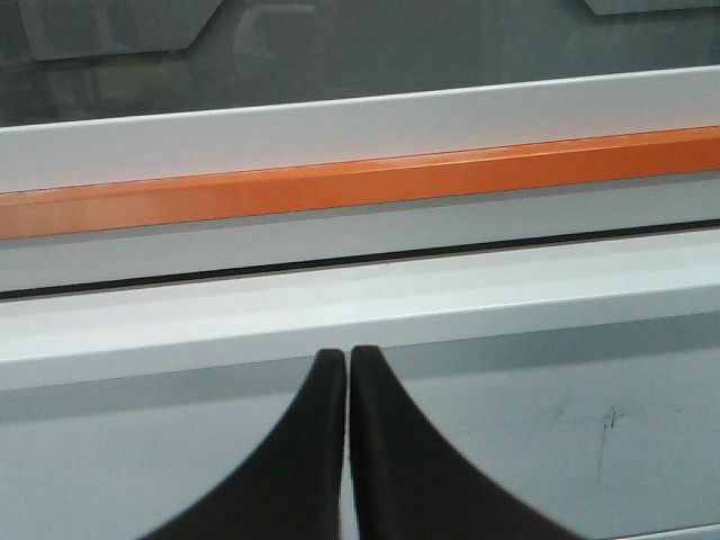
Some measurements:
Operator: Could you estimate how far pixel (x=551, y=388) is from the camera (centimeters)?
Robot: Estimated at 35.1 centimeters.
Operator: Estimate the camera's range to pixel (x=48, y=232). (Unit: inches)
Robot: It's about 12.5 inches away.
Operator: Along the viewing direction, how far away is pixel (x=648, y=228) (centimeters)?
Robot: Close to 37.3 centimeters.
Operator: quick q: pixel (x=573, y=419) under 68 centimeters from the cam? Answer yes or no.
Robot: yes
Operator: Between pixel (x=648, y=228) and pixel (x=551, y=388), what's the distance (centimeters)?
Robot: Somewhere around 12.7 centimeters.
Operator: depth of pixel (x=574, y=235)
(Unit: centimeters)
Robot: Approximately 36.9 centimeters.
